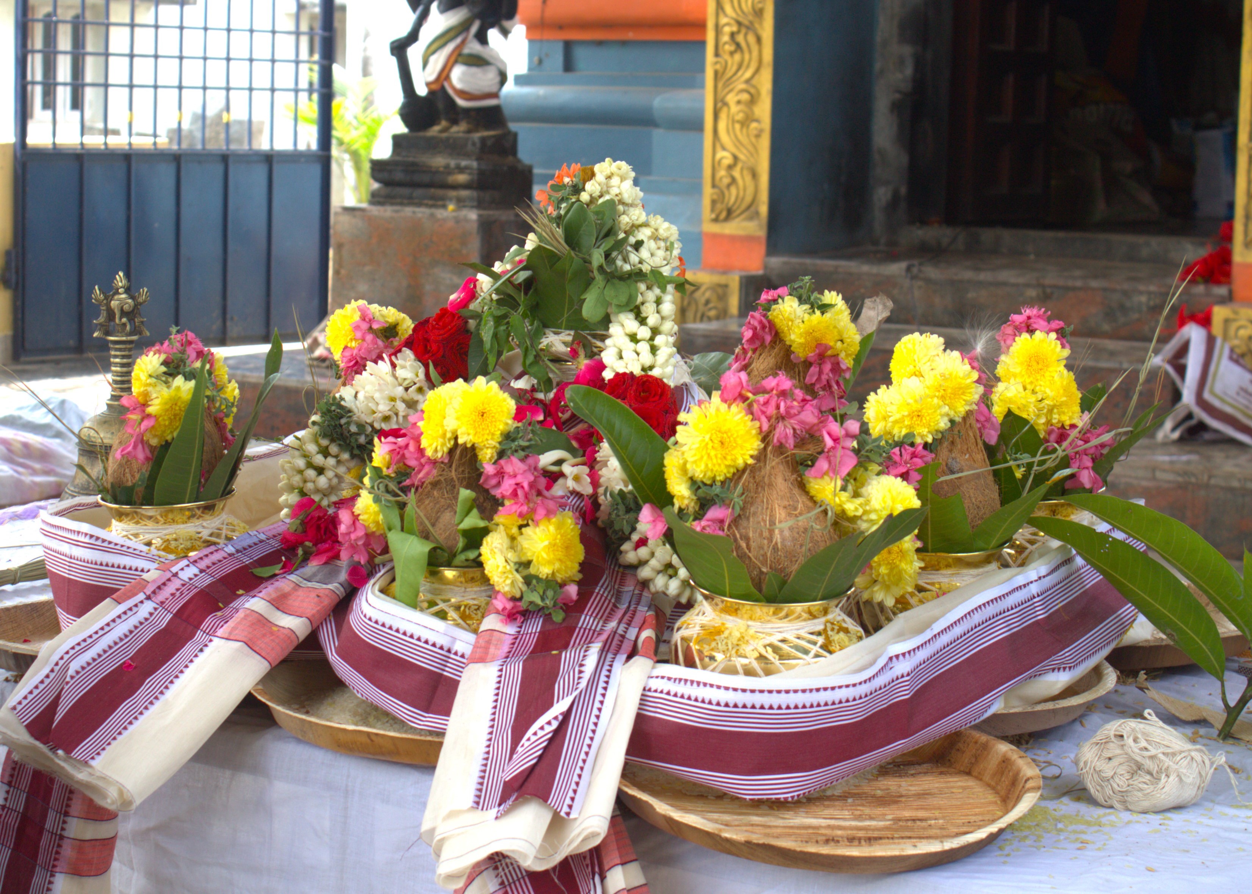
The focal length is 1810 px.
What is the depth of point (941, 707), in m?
1.33
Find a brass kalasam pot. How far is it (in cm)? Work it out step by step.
Pixel: (760, 634)
Endpoints: (675, 639), (860, 629)
Size in the image = √((860 - 675)² + (639 - 629)²) = 185 px
True size ≈ 13.3 cm
Distance from the camera = focal length × true size / size in the image = 1810 × 13.3 / 185 = 130.1 cm
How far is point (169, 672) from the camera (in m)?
1.37
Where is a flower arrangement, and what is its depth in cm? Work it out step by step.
Pixel: (582, 282)
Endpoints: (474, 374), (662, 219)
Size in the image = √((662 - 474)² + (374 - 219)²) = 244 px
True size ≈ 21.0 cm
Distance from the camera = focal length × true size / size in the image = 1810 × 21.0 / 244 = 155.8 cm
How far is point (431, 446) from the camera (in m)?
1.36
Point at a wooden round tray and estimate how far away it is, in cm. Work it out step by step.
Pixel: (861, 813)
Endpoints: (636, 813), (1038, 794)
Size in the image = √((1038 - 636)² + (813 - 794)²) = 402 px
True size ≈ 28.3 cm
Distance from the camera = focal length × true size / size in the image = 1810 × 28.3 / 402 = 127.4 cm
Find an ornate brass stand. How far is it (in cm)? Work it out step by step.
Pixel: (120, 363)
Endpoints: (85, 493), (125, 278)
Size in the image = √((125 - 85)² + (493 - 278)²) = 219 px
True size ≈ 22.3 cm
Distance from the camera = focal length × true size / size in the image = 1810 × 22.3 / 219 = 184.3 cm
